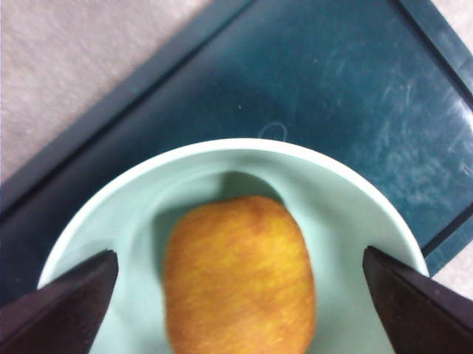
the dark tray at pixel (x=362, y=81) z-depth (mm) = 162
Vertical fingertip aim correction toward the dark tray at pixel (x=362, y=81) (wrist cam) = up
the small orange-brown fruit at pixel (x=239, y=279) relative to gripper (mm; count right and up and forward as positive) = (-2, -1, -12)
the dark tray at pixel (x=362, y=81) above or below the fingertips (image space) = above
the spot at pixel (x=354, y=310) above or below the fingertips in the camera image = below
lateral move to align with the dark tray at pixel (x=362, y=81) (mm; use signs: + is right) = +57
